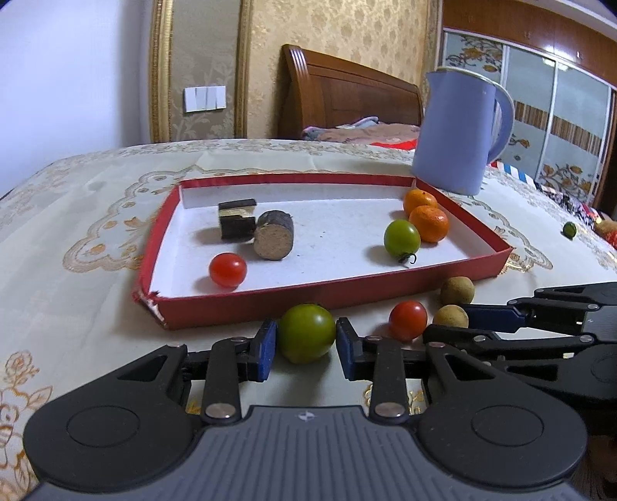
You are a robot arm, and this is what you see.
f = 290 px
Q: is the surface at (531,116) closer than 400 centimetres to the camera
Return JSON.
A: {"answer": true}
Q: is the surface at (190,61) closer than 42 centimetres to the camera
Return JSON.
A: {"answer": false}
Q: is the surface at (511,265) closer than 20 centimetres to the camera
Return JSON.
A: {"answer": false}
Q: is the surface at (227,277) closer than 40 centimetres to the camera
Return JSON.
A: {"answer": true}
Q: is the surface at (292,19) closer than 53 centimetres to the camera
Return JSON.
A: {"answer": false}
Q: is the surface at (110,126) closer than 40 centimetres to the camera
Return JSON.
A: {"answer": false}
